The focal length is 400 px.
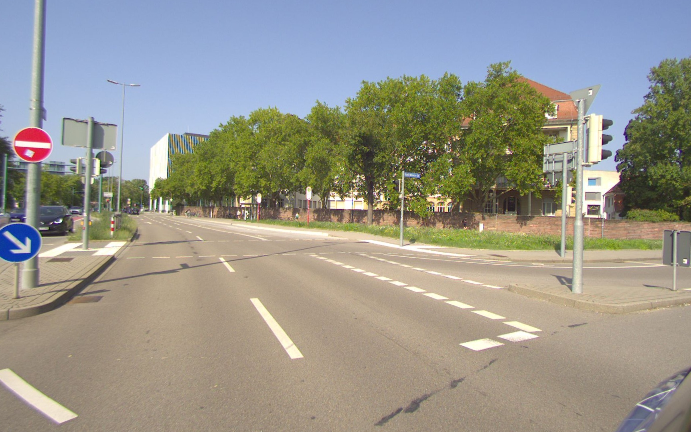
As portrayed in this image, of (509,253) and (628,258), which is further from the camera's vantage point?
(628,258)

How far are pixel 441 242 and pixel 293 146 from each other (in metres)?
36.5

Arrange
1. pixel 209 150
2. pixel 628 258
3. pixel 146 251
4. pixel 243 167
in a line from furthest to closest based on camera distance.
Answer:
pixel 209 150
pixel 243 167
pixel 628 258
pixel 146 251

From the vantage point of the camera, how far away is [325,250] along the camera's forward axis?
48.9 ft

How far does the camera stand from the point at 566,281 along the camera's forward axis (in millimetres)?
9874

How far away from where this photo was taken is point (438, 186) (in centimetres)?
5021

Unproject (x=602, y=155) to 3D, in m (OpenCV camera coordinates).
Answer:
(4.55, -1.03, 7.22)

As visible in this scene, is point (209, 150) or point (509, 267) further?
point (209, 150)

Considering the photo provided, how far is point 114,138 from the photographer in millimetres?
14333

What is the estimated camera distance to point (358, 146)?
31.5 m

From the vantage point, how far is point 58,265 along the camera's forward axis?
898 centimetres

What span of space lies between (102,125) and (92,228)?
501 centimetres

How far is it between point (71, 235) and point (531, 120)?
135 feet

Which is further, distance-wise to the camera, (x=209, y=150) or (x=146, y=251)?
(x=209, y=150)

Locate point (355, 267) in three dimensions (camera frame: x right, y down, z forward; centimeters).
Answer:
(27, 131, 1060)

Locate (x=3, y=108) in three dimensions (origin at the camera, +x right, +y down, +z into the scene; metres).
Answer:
(-52.53, -15.88, 58.72)

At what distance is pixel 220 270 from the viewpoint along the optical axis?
9676 millimetres

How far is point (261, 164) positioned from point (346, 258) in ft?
161

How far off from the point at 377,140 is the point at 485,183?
68.4 feet

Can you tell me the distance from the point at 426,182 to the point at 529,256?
98.0 ft

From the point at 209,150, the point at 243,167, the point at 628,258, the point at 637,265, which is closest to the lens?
the point at 637,265

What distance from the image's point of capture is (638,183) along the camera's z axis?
7104 centimetres

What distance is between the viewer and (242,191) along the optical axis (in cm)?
6355
